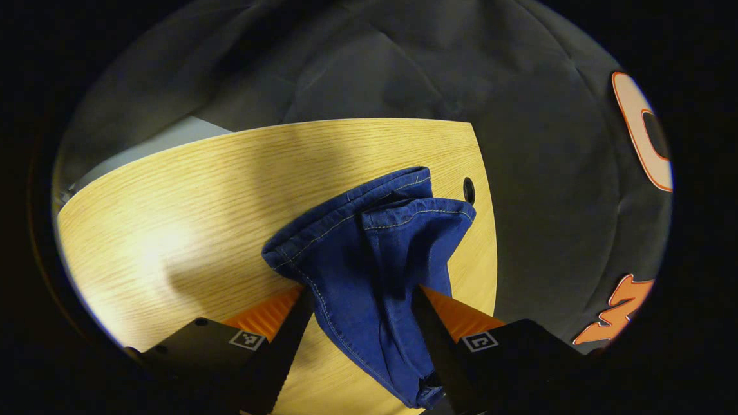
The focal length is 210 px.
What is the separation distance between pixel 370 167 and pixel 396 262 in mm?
116

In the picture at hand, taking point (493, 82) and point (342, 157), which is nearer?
point (342, 157)

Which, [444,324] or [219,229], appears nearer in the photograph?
[444,324]

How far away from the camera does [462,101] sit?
1.465 feet

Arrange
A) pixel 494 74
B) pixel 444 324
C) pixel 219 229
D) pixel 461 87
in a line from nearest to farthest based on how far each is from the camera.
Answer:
pixel 444 324, pixel 219 229, pixel 494 74, pixel 461 87

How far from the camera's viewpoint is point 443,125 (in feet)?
1.147

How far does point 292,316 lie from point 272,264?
5.0cm

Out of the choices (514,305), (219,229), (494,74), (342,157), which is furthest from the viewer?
(514,305)

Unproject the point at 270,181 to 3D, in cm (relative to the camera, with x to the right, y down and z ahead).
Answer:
(-7.6, -2.3, 14.5)

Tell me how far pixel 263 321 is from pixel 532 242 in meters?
0.608

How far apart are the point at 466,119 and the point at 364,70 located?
33.7 cm

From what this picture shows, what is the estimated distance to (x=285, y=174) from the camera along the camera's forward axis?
154 mm

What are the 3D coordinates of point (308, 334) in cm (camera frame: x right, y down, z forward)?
(-5.4, 13.4, 15.0)

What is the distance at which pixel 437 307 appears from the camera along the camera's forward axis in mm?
111

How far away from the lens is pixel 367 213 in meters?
0.192

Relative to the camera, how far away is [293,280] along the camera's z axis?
0.488 feet

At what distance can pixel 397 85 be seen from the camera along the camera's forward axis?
498 millimetres

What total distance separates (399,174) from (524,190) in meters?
0.398

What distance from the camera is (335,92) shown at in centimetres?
57.6

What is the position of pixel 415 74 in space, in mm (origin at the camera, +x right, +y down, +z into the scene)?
(131, -410, 441)

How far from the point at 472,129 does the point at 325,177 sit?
481 mm

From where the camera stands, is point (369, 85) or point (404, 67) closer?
point (404, 67)

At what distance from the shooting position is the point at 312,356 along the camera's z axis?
14.9 centimetres
